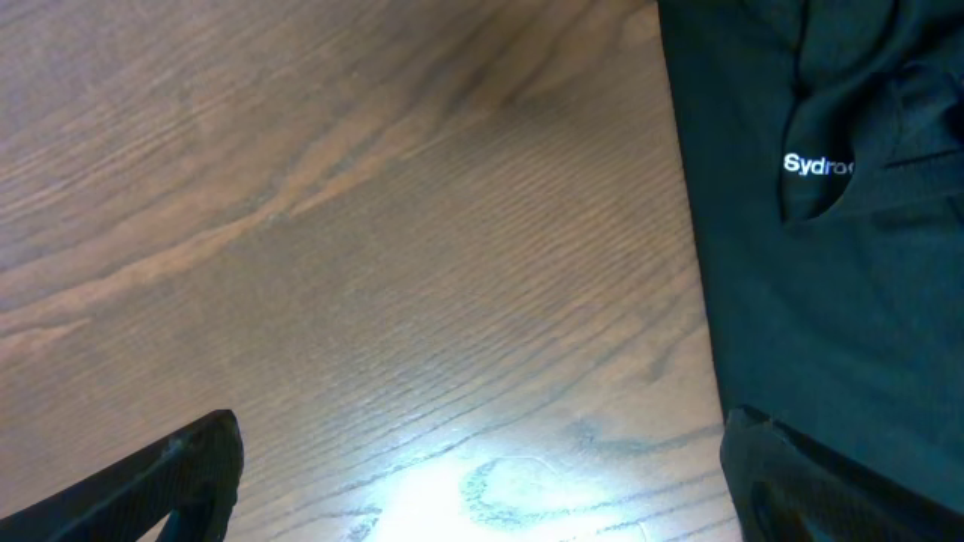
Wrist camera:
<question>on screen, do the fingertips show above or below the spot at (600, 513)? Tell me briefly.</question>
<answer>The fingertips appear above the spot at (600, 513) in the image.</answer>
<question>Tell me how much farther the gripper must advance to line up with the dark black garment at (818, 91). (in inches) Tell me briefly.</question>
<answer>Roughly 8.0 in.</answer>
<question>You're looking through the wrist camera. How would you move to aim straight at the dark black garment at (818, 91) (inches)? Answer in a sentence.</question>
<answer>The move is 7.1 in right and 2.0 in up.</answer>
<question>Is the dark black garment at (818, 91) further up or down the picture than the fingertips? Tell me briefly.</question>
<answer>The dark black garment at (818, 91) is further up in the picture.</answer>
